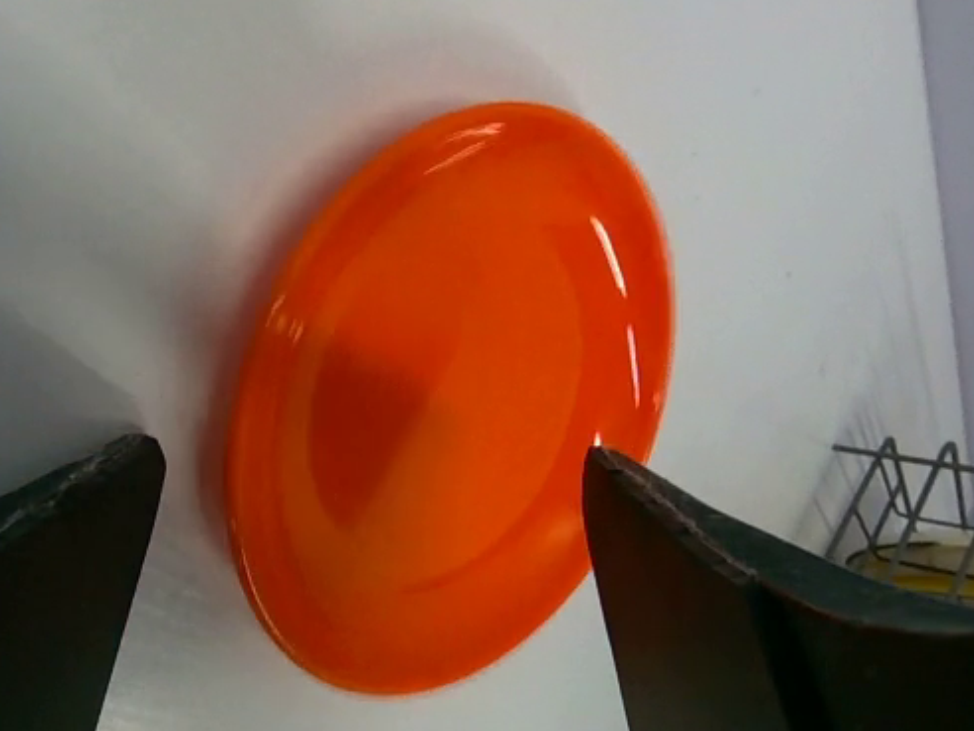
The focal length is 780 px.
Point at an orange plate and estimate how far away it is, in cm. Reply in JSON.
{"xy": [466, 325], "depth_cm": 19.7}
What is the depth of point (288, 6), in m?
0.149
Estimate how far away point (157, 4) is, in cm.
13.3
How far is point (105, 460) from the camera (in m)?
0.131
